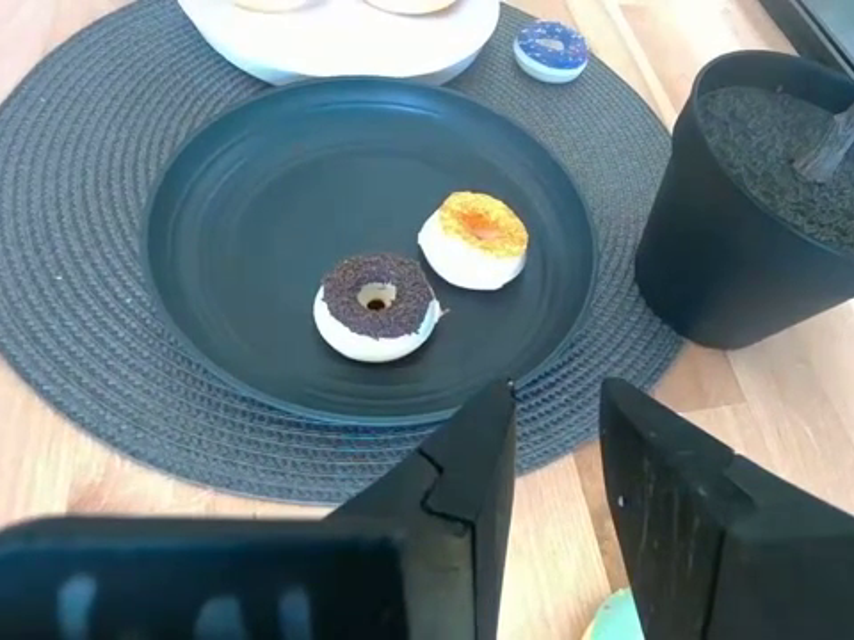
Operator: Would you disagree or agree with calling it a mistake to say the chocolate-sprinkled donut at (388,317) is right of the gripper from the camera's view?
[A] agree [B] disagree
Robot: A
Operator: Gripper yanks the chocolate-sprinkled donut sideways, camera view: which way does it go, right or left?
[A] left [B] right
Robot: B
